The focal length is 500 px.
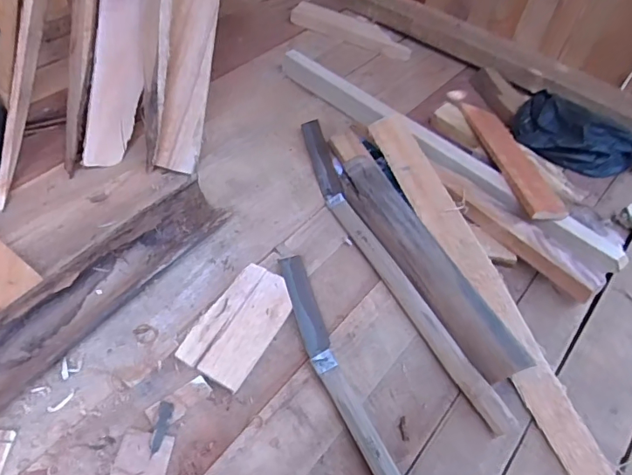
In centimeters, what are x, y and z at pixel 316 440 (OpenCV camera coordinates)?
(0.1, 24.9, 61.8)

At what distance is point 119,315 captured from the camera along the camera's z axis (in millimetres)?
699

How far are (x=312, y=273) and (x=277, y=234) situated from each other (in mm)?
94

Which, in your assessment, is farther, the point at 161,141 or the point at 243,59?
the point at 243,59

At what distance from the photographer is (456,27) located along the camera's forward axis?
4.060ft

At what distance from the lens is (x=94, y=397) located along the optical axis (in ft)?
2.050

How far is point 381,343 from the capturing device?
0.707 meters

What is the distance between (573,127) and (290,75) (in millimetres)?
590

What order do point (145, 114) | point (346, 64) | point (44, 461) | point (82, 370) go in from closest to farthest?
point (44, 461) < point (82, 370) < point (145, 114) < point (346, 64)

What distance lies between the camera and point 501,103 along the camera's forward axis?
108.7 cm

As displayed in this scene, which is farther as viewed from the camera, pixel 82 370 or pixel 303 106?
pixel 303 106

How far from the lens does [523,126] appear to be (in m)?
1.018

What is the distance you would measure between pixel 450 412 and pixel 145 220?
50.5cm

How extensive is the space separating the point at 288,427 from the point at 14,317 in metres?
0.369

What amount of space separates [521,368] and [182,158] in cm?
63.1

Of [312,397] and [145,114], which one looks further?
[145,114]

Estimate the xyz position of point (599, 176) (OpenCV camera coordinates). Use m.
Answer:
(0.553, -0.118, 0.982)

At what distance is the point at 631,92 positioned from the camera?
3.591 feet

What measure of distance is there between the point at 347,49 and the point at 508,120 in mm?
417

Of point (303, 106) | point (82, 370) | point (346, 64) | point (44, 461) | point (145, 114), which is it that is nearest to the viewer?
point (44, 461)

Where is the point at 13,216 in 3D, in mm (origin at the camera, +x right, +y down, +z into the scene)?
(-477, -32, 794)

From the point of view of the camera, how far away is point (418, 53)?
1.197m

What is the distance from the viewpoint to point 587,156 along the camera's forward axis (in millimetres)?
976
